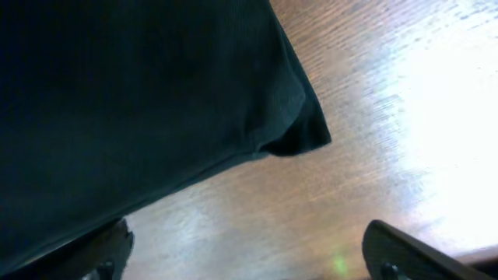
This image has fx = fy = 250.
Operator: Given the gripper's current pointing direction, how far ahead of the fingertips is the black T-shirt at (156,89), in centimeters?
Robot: roughly 8 centimeters
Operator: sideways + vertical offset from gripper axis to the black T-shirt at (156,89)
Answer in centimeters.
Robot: left 6 centimeters, up 4 centimeters
